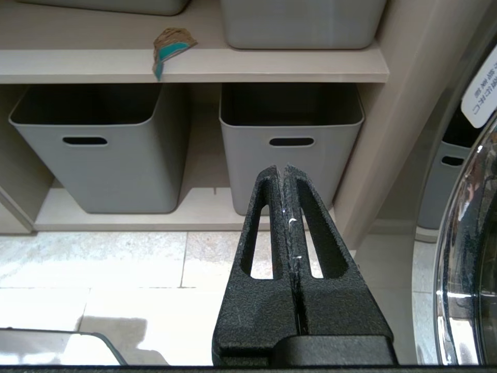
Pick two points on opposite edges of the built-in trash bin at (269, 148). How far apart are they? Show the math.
Real size ≈ 23.4 cm
Endpoints: (224, 148), (351, 148)
Size in pixels = 351 - 224 = 127 px
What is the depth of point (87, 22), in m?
0.578
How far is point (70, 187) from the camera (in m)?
0.724
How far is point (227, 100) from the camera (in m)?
0.668
